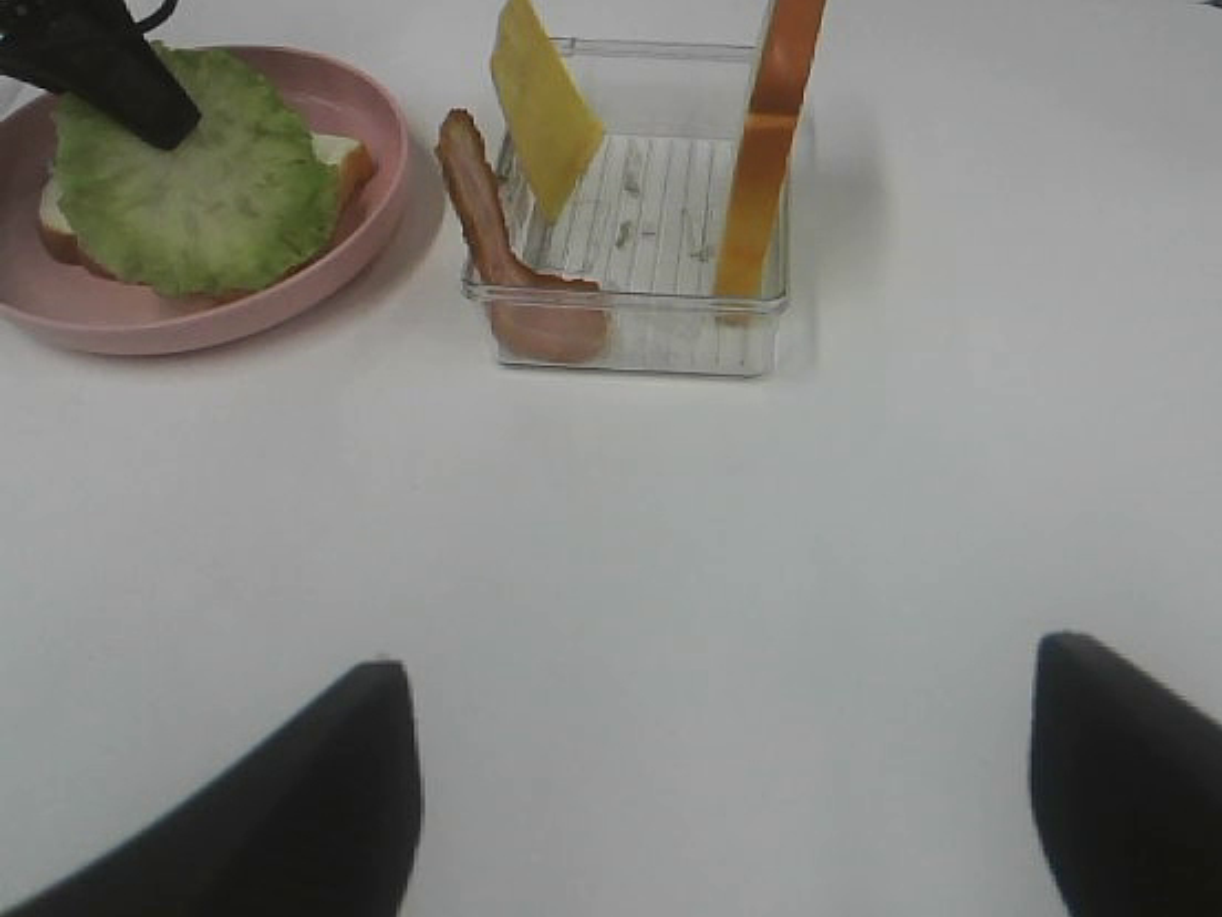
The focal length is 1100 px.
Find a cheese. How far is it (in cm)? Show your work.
Pixel: (554, 127)
Opposite edges: (503, 14), (577, 180)
Size in the image = √((577 − 503)² + (180 − 14)²) = 182 px
Physical size ≈ 8.5 cm
Distance = focal length × physical size ÷ size in the image = 1100 × 8.5 ÷ 182 = 51.4 cm
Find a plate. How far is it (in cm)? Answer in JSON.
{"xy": [71, 308], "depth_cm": 49.0}
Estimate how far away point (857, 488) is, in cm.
43.8
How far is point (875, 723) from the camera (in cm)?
37.4
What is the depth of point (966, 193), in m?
0.557
